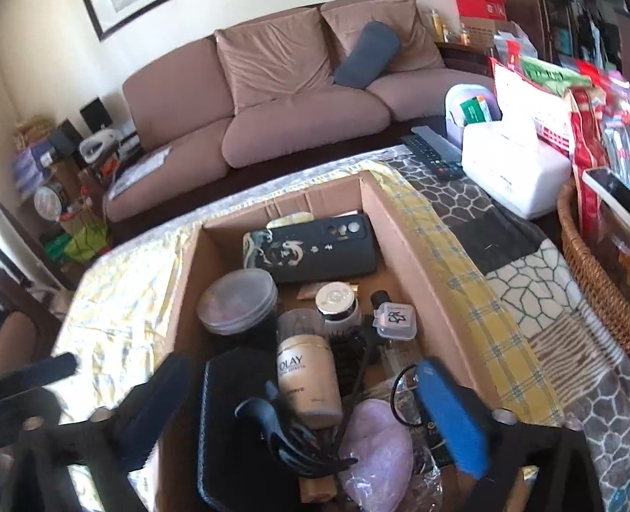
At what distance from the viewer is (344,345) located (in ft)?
0.81

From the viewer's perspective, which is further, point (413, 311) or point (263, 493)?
point (413, 311)

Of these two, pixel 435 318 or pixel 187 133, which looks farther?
pixel 187 133

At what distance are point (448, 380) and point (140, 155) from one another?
1671 mm

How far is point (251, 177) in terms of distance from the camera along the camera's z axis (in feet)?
3.26

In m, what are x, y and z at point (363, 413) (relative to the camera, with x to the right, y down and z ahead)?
(0.036, 0.113, 0.178)

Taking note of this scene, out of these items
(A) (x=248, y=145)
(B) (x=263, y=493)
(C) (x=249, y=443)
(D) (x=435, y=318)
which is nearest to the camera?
(B) (x=263, y=493)

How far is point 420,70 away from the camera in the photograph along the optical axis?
1.12 metres

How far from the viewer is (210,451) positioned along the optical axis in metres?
0.14

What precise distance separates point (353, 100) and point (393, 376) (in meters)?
1.00

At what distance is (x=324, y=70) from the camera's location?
1.17m

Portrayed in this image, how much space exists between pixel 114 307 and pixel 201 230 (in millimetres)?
259

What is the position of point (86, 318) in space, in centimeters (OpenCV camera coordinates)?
(-45.1, 11.5, 41.1)

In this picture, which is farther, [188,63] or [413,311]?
[188,63]

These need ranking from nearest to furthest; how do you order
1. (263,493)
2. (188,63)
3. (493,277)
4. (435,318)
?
(263,493)
(435,318)
(493,277)
(188,63)

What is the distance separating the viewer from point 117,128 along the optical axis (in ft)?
4.33

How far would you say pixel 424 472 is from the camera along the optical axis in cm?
13.2

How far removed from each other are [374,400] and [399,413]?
0.02 meters

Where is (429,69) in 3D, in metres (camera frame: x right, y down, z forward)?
(0.595, -0.966, 1.130)

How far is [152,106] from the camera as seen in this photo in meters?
1.21

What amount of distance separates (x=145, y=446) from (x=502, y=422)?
0.362 ft

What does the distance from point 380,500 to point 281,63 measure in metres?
1.49

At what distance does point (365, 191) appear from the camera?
31.6cm
